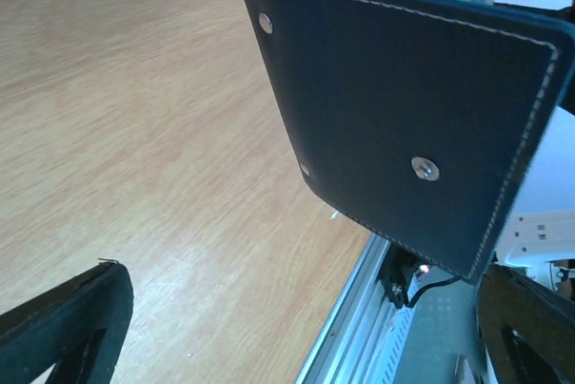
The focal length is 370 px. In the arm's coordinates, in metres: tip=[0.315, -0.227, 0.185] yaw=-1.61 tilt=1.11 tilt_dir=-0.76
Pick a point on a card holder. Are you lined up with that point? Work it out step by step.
Card holder: pixel (417, 100)
Spot straight below the gripper: (43, 269)
Offset right in the image: about 0.004 m
Offset up in the image: about 0.044 m
Image right, in the arm's axes = (cos(yaw), sin(yaw)) = (cos(-1.61), sin(-1.61)) = (-0.039, -0.999)
Image up, in the arm's axes = (-sin(yaw), cos(yaw)) = (0.999, -0.039)
Move = offset right * image right + offset up * image up = 0.004 * (-0.039, -0.999) + 0.044 * (0.999, -0.039) = (0.044, -0.006) m
Goal = tip + move = (0.315, -0.227) + (0.044, -0.006) = (0.359, -0.233) m
Length of the move = sqrt(0.044^2 + (-0.006)^2) = 0.044 m
Lined up (within 0.02 m)? 0.044 >= 0.02, so no
